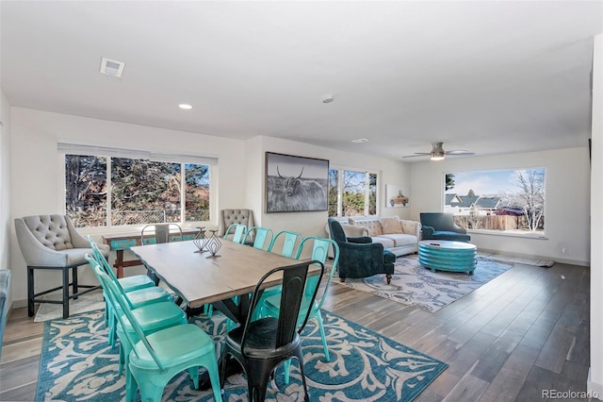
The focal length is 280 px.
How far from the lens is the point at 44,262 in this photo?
10.2ft

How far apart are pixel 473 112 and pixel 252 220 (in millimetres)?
3811

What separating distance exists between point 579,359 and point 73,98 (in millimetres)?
5542

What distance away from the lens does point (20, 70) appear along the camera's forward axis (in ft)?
7.93

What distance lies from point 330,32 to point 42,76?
8.74ft

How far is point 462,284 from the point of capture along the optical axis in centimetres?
434

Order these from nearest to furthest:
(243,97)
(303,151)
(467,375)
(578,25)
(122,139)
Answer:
(578,25)
(467,375)
(243,97)
(122,139)
(303,151)

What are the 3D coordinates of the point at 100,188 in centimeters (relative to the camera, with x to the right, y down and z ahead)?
(-299, -19, 412)

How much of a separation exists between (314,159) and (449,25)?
13.3 feet

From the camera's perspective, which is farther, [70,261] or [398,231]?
[398,231]

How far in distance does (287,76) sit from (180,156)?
3014mm

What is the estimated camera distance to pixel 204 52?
2.11 metres

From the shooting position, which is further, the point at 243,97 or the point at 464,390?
the point at 243,97

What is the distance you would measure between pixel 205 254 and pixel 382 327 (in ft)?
6.39

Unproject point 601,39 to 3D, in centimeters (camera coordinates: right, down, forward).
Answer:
(200, -108, 185)

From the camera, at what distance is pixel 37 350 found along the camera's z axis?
242 centimetres

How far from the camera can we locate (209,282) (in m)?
1.82

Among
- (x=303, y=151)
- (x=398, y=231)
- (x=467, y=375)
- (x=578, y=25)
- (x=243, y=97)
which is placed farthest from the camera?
(x=398, y=231)

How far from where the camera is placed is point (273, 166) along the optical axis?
5094 mm

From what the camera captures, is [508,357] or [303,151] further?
[303,151]

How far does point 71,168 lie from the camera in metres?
3.90

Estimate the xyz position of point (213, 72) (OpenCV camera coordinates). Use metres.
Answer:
(-0.78, -1.14, 2.45)

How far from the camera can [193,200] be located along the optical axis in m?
4.98
